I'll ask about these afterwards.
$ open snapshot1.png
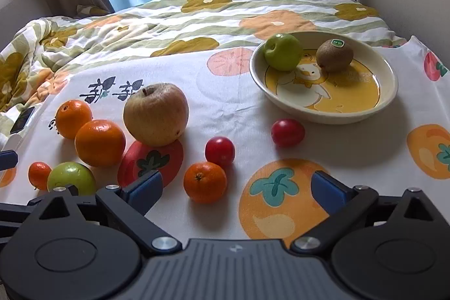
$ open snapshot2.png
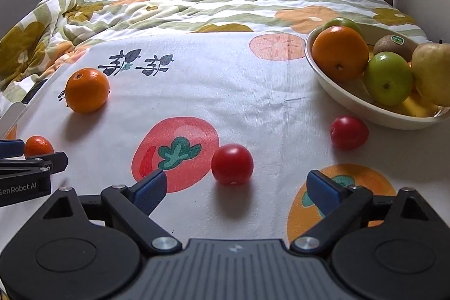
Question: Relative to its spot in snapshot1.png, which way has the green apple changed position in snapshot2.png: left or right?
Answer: Right.

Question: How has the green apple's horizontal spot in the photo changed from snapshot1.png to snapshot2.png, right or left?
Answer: Right.

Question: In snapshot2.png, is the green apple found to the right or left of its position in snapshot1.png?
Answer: Right.

